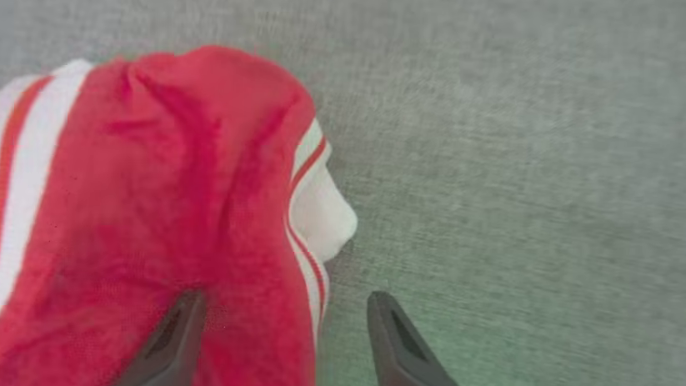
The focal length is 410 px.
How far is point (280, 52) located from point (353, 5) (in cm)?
2.8

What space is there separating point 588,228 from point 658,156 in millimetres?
30

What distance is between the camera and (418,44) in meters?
0.138

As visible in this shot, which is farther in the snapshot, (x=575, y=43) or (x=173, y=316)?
(x=575, y=43)

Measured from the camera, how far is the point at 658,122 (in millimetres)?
136

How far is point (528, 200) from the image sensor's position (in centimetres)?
13.1

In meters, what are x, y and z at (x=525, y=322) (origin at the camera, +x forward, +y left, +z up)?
(0.125, -0.053, -0.038)

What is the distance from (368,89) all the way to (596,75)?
6.9 cm

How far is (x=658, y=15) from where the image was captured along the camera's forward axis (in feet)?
0.470

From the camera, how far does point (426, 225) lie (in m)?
0.128

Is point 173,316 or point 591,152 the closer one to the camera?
point 173,316

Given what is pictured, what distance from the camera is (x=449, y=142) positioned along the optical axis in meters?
0.133

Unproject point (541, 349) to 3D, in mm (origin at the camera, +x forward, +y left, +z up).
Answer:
(124, -57, -46)

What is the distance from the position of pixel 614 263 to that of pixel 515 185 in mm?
36

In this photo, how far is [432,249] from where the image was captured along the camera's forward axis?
0.418 feet

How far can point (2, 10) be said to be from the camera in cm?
13.7

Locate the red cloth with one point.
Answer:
(123,206)
